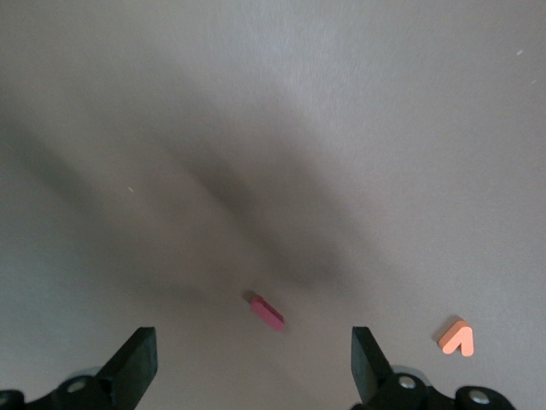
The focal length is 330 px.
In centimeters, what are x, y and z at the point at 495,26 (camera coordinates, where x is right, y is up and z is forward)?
(12.0, 10.0, 17.9)

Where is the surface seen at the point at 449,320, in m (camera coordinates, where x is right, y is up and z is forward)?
(0.124, -0.080, 0.234)

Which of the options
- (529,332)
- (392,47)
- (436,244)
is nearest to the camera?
(392,47)

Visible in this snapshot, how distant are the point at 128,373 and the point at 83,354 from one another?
14.9 centimetres

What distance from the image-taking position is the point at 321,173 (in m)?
0.20

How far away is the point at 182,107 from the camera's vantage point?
189 millimetres

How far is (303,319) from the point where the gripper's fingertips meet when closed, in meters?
0.07

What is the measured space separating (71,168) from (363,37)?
186 millimetres

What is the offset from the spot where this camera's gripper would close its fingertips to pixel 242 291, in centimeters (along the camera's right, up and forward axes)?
(-1.2, 0.6, 5.9)

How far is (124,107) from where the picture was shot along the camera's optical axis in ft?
0.62

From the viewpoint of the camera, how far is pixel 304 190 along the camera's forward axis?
0.20 metres

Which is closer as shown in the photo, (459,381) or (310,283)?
(310,283)

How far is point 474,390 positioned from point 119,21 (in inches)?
8.83

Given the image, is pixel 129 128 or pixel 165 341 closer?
pixel 129 128

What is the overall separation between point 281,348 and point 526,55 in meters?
0.24

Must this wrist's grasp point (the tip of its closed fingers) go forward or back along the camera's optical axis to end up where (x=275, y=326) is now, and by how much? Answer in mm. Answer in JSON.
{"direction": "forward", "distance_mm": 63}

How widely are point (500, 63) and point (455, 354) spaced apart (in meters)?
0.20

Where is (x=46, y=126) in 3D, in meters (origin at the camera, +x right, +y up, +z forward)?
(-0.133, 0.048, 0.191)

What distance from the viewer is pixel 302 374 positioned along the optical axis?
0.801ft

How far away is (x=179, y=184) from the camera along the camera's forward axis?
202mm

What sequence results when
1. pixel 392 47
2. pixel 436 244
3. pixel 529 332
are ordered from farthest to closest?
pixel 529 332, pixel 436 244, pixel 392 47

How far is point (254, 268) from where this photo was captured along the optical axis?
219 millimetres

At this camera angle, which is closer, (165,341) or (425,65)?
(425,65)

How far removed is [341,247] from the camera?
0.22 m

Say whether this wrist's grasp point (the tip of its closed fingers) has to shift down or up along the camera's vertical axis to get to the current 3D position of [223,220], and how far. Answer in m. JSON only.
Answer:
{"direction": "up", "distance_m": 0.055}

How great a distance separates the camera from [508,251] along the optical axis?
0.22 meters

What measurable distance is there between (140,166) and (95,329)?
12.4 cm
